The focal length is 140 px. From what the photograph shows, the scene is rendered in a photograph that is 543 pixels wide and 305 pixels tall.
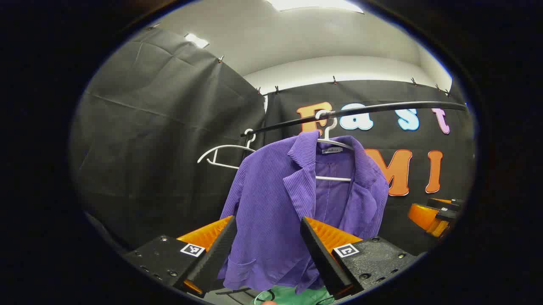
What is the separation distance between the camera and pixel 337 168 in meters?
0.288

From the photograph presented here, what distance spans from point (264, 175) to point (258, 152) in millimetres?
66

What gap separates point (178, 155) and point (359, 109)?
0.708m

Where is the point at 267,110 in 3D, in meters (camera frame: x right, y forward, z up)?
(-0.031, 1.235, 0.479)

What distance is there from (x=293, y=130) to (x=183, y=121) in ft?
2.519

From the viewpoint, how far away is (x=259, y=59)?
194.3cm

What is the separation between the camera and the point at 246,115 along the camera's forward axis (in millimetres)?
1022

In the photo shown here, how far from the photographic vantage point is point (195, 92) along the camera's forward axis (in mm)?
607

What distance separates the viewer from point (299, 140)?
293 mm

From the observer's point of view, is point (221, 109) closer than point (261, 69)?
Yes

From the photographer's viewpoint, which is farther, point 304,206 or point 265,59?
point 265,59

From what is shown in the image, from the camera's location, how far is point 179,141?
53.0 centimetres

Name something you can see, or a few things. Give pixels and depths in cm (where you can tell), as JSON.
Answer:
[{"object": "white hanger", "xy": [327, 133]}, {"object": "black rail", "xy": [381, 109], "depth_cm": 23.2}, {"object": "purple jacket", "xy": [297, 203], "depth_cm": 25.0}]

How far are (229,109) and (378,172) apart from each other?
918 mm

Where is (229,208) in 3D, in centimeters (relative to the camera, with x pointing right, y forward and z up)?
(-9.5, 27.5, -13.9)

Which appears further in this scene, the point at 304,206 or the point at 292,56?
the point at 292,56

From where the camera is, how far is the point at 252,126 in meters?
1.090

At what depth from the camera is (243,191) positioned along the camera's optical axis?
0.910 feet
